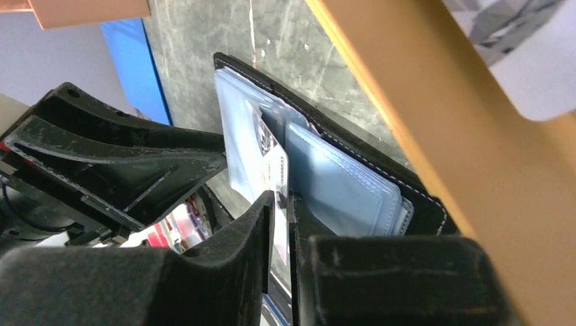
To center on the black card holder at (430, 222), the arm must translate right.
